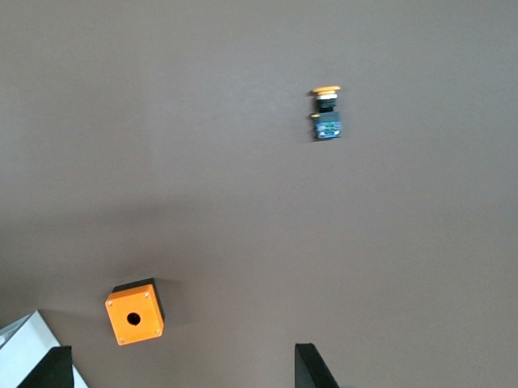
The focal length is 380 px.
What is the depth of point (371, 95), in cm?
58.9
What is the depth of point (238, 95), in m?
0.59
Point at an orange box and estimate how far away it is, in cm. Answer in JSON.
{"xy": [133, 305], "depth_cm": 58.6}
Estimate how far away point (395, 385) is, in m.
0.69
